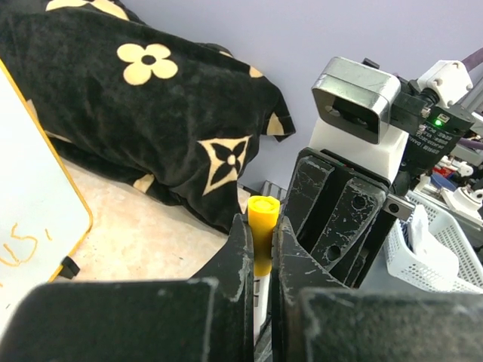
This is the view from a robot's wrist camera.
fingertips to the yellow-capped marker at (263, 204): 25 mm.
gripper advance to level with the whiteboard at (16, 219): 132 mm.
the whiteboard lateral offset from jaws: Left 298 mm.
